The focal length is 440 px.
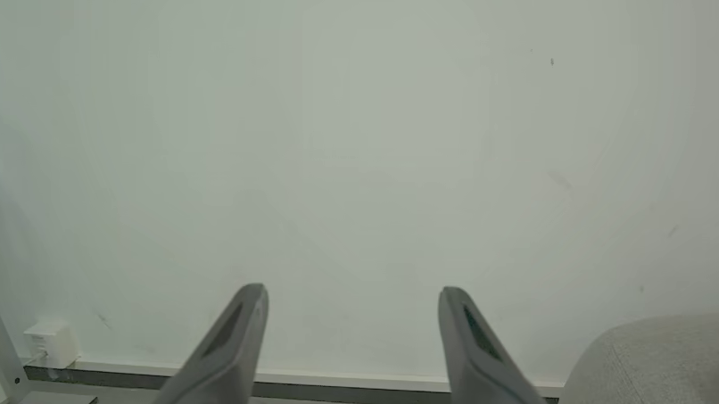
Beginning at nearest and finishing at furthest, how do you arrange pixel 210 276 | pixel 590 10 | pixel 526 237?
1. pixel 590 10
2. pixel 526 237
3. pixel 210 276

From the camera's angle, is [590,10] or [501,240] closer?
[590,10]

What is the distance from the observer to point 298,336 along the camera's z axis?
31.96 inches

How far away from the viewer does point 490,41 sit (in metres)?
0.619

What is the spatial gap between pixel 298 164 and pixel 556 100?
387 millimetres

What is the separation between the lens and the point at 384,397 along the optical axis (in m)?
0.795

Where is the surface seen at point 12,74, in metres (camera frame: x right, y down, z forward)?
(-0.612, -0.225, 0.793)

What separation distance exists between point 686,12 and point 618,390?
0.473 metres

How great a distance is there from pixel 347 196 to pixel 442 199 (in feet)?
0.499

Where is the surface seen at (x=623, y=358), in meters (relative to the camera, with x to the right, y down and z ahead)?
(0.251, 0.147, 0.394)

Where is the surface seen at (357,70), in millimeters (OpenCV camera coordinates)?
(-4, -187, 668)

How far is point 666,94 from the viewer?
0.586 meters

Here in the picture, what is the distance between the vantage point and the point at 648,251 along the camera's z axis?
0.638 m

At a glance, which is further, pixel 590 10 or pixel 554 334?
pixel 554 334

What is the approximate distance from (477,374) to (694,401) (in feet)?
1.148

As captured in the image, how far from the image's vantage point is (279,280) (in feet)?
2.579

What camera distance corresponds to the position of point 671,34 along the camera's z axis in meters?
0.570

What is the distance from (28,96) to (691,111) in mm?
1047

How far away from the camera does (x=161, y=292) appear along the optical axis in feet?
2.793

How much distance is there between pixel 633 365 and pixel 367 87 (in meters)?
0.490

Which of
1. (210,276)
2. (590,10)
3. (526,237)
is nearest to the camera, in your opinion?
(590,10)

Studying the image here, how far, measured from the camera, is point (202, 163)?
0.759 meters

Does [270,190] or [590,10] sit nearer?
[590,10]
